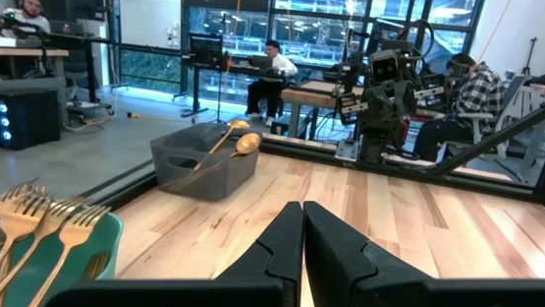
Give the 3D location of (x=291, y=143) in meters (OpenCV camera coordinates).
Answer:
(0.048, -0.027, 0.834)

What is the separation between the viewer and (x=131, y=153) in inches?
119.15

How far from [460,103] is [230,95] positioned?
112.15 inches

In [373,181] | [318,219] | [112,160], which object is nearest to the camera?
[318,219]

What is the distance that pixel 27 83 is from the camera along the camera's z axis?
9.761 ft

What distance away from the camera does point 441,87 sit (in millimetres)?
544

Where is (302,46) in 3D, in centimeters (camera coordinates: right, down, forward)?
(39.8, -139.6, 420.2)

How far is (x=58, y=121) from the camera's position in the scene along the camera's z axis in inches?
123.73

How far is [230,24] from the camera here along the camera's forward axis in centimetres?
435.8

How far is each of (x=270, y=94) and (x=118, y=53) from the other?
264.3 cm

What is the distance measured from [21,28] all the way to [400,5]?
4.163 meters

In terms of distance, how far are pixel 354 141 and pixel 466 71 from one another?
84.74 inches

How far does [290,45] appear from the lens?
13.918 feet

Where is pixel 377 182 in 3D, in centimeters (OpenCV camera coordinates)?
(22.4, 6.2, 67.7)

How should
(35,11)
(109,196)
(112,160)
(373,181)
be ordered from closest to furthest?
(109,196) → (373,181) → (112,160) → (35,11)

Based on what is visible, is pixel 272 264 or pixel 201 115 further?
pixel 201 115

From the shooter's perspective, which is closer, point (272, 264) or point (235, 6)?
point (272, 264)

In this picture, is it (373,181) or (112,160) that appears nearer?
(373,181)

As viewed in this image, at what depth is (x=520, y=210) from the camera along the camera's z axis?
617mm

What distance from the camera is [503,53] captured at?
12.309 feet

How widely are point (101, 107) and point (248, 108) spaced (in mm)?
1801

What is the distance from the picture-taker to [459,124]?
2452 millimetres

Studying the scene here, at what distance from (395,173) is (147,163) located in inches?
99.00
